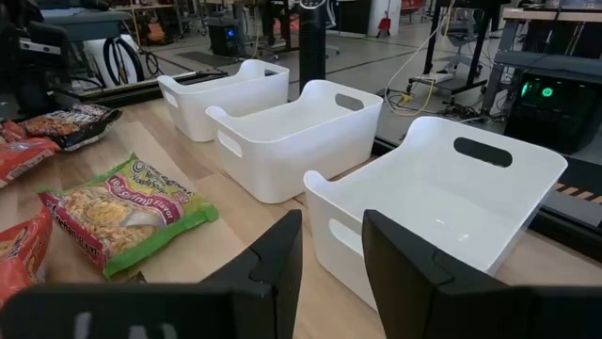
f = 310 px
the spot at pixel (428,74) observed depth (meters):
3.44
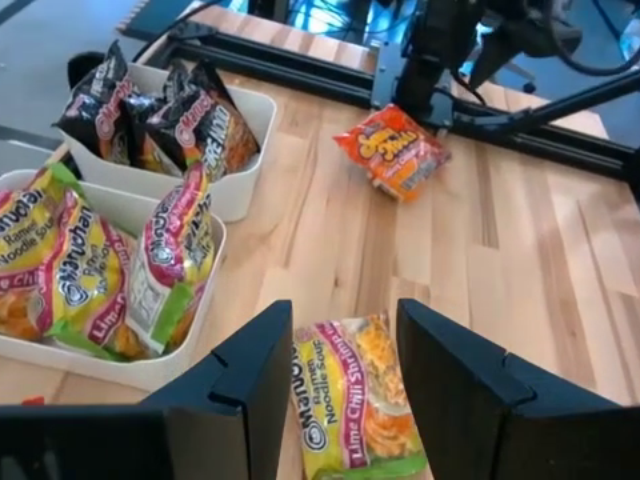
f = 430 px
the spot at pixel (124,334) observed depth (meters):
0.30
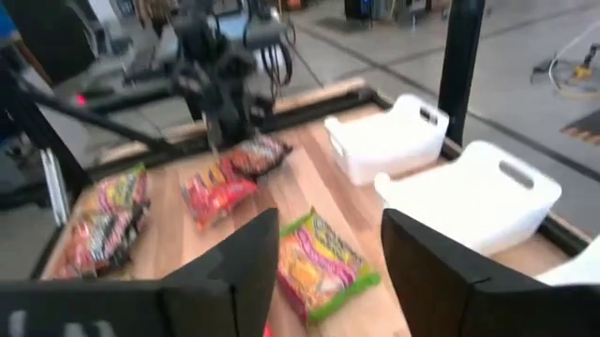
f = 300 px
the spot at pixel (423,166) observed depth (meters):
0.56
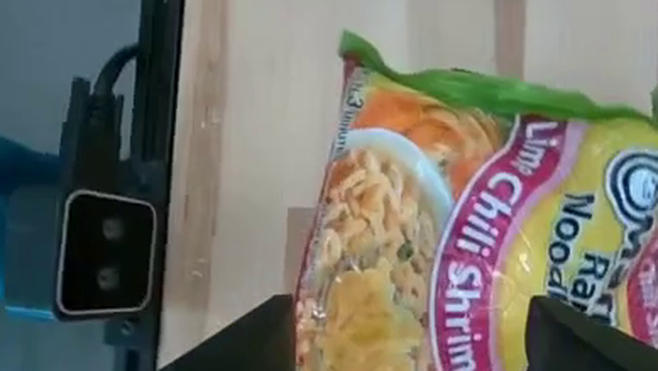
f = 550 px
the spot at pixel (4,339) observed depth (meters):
1.08
